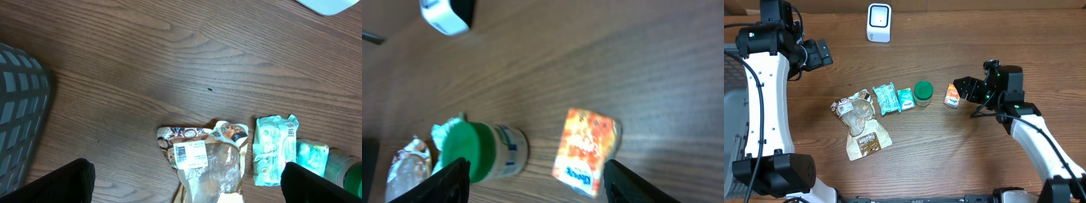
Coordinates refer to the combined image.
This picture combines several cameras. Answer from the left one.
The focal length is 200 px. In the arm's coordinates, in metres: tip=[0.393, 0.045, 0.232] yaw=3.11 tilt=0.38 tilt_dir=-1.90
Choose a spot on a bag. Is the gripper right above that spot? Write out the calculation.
Bag: at (211, 169)
Spot straight below the gripper: (169, 107)
Gap right in the image ≈ 0.064 m
Gap up in the image ≈ -0.094 m
Image right, in the arm's axes = (cos(yaw), sin(yaw)) = (cos(3.11), sin(3.11)) = (-1.000, 0.032)
Image up, in the arm's axes = (-sin(yaw), cos(yaw)) = (-0.032, -1.000)
Move = gap right × image right + gap up × image up = 0.064 × (-1.000, 0.032) + (-0.094) × (-0.032, -1.000) = (-0.061, 0.096) m
Target = tip + move = (0.393, 0.045) + (-0.061, 0.096) = (0.332, 0.141) m
Length of the move = √((-0.061)² + 0.096²) = 0.114 m
Lined up (within 0.02 m)? 0.114 ≥ 0.02, so no
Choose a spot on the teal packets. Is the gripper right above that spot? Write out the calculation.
Teal packets: at (274, 149)
Spot straight below the gripper: (169, 107)
Gap right in the image ≈ 0.175 m
Gap up in the image ≈ -0.069 m
Image right, in the arm's axes = (cos(yaw), sin(yaw)) = (cos(3.11), sin(3.11)) = (-1.000, 0.032)
Image up, in the arm's axes = (-sin(yaw), cos(yaw)) = (-0.032, -1.000)
Move = gap right × image right + gap up × image up = 0.175 × (-1.000, 0.032) + (-0.069) × (-0.032, -1.000) = (-0.173, 0.075) m
Target = tip + move = (0.393, 0.045) + (-0.173, 0.075) = (0.220, 0.120) m
Length of the move = √((-0.173)² + 0.075²) = 0.189 m
Lined up (within 0.02 m)? 0.189 ≥ 0.02, so no
